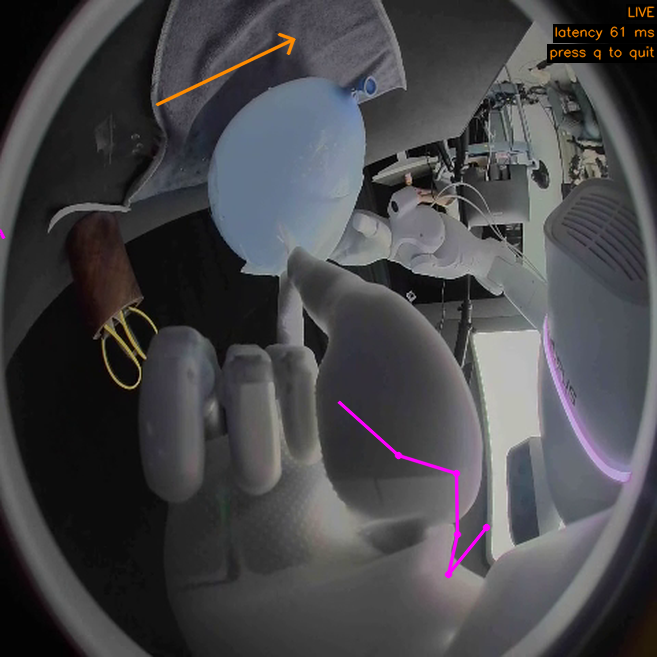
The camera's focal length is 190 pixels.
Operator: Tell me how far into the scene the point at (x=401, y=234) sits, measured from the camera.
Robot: 28.5 centimetres.
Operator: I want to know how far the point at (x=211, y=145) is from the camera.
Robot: 16.7 centimetres.
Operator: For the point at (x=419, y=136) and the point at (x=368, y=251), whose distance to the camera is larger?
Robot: The point at (x=419, y=136).
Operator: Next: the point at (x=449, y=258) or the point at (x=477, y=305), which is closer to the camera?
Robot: The point at (x=449, y=258).
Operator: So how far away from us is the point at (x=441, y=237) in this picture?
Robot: 27.0 centimetres.
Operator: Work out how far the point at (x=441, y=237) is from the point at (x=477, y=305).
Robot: 270.6 centimetres.
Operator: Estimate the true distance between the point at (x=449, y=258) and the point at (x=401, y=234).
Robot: 11.1 centimetres.
